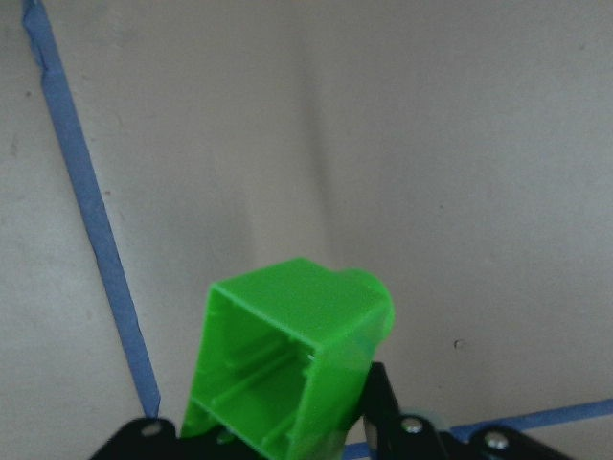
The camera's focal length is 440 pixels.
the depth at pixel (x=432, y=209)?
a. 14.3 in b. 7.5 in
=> b
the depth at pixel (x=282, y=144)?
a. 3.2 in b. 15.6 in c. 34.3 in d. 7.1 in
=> d
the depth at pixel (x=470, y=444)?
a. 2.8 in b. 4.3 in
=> b
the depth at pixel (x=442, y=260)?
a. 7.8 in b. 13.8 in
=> a
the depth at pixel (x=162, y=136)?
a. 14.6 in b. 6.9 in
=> b
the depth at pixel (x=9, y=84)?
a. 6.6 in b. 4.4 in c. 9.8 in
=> a
